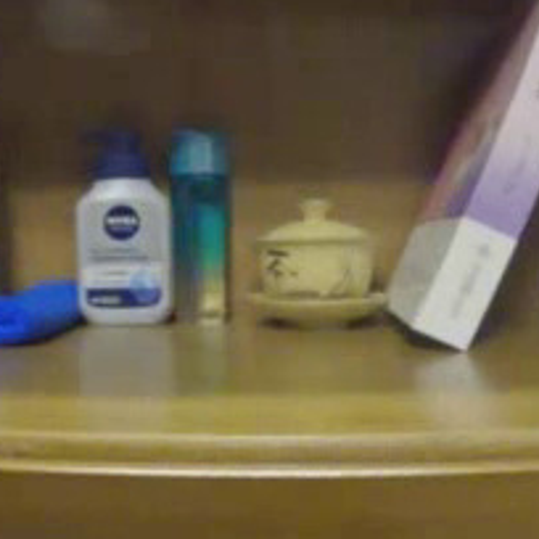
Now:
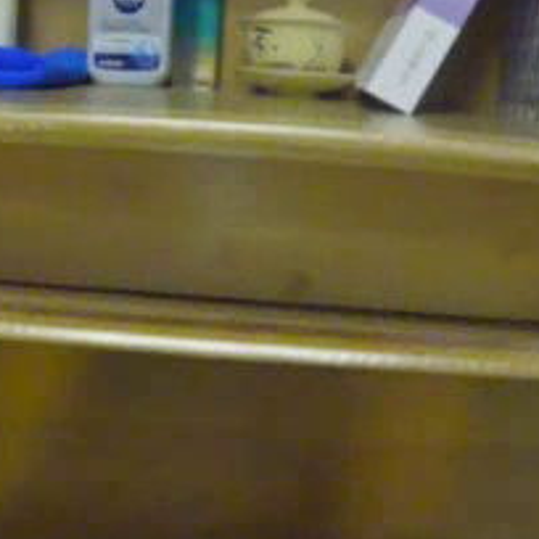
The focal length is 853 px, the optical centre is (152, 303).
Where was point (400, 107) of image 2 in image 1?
[453, 344]
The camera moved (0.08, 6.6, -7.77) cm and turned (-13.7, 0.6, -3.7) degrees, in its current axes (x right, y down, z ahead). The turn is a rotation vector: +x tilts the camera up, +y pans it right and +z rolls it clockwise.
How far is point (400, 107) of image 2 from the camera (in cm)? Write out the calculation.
Same point in image 1: (453, 344)
Lens distortion: too large to triangulate
Depth ≈ 45.8 cm
